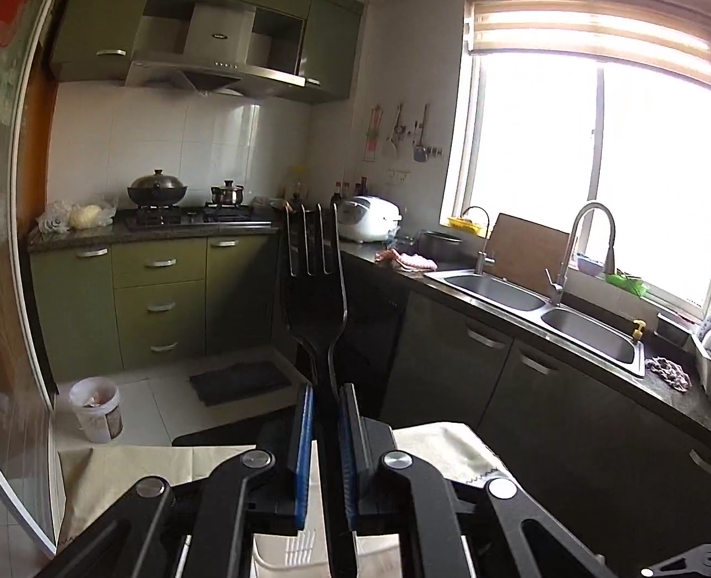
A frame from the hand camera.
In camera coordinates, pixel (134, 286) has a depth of one hundred thirty-one centimetres.
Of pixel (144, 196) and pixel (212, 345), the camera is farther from pixel (212, 345).
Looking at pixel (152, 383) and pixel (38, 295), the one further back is pixel (152, 383).
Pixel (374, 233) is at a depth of one hundred fifty-six centimetres.
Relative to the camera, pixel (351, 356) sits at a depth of one hundred forty centimetres.
